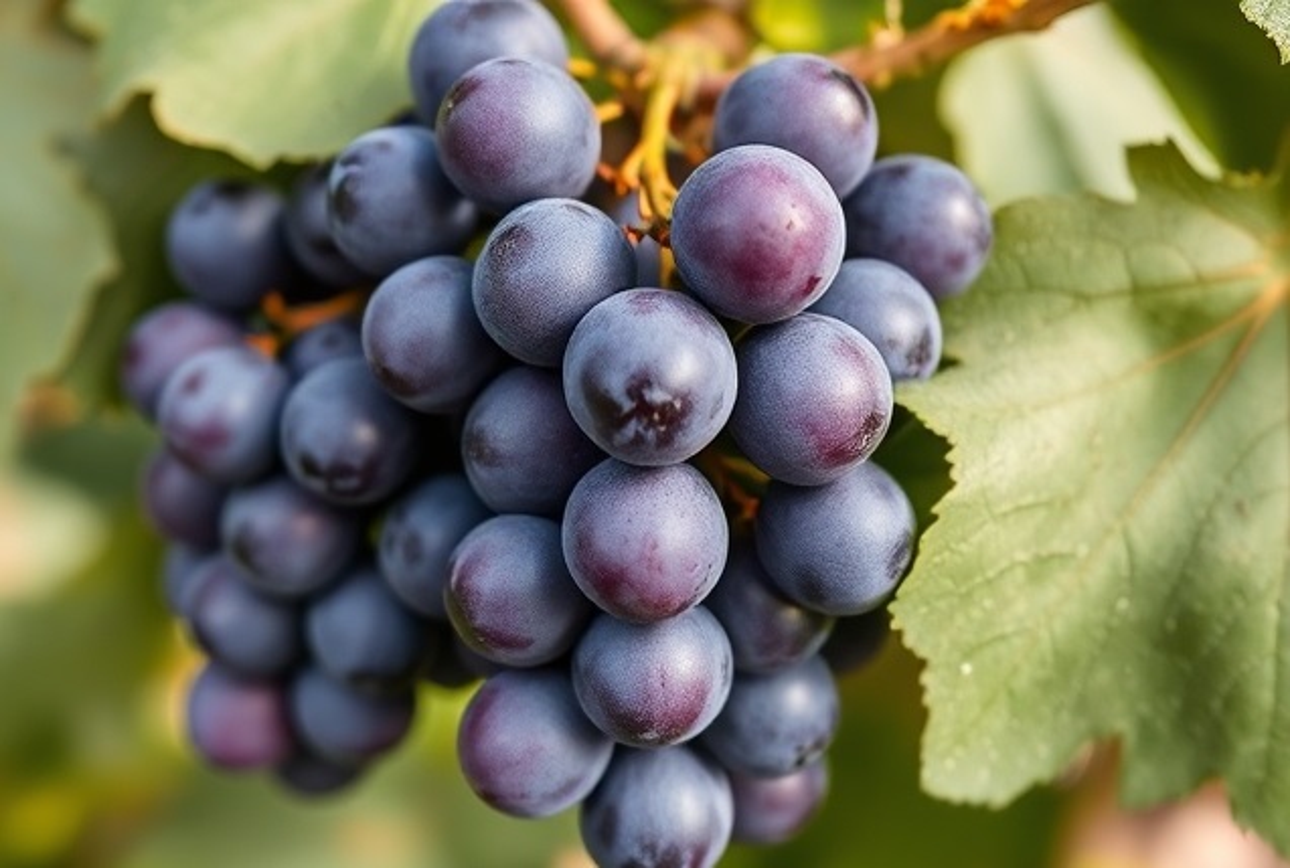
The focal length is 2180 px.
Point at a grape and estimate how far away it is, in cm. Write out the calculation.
Location: (758, 233)
Edge pixels: (728, 150), (788, 316)
Apparent span = √((788 - 728)² + (316 - 150)²) = 177 px
Real span ≈ 1.7 cm
Depth = focal length × real span / apparent span = 2180 × 1.7 / 177 = 20.9 cm
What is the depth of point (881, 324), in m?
0.23
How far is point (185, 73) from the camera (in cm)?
26.8
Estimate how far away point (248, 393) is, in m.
0.26
